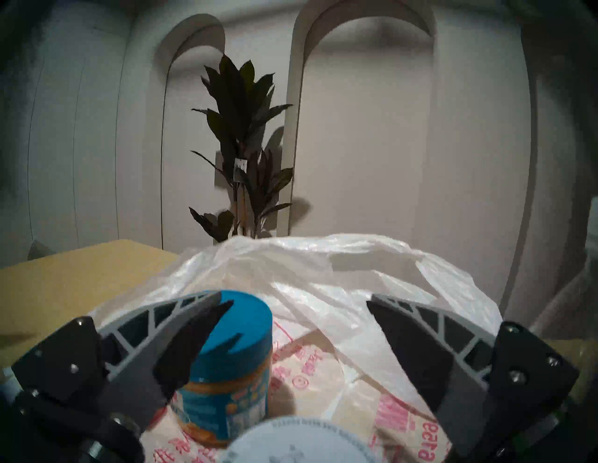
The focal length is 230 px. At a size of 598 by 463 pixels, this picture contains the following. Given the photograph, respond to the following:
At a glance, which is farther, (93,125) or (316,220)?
(93,125)

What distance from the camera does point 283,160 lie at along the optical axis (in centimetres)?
135.8

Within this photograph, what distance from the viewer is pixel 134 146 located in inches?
70.94

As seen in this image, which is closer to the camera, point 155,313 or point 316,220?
point 155,313

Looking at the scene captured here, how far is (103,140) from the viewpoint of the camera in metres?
1.760

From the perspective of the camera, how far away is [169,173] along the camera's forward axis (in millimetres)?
1932

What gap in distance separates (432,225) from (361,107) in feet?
2.615

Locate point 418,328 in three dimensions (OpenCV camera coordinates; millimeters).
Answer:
(44, 34, 76)

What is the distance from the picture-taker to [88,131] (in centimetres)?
160.5

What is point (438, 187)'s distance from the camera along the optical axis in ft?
3.474

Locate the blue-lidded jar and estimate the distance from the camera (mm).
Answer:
(232, 371), 114 mm

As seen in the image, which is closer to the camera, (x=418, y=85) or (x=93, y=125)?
(x=418, y=85)

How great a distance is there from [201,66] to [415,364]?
2239mm

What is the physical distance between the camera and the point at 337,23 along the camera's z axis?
4.109 ft

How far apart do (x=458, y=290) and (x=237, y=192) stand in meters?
1.300

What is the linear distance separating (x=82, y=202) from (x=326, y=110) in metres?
2.133

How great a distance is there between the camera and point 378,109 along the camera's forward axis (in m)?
1.265

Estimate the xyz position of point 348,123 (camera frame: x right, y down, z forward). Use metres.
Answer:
(0.322, -0.655, 1.342)

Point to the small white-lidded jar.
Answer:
(291, 447)
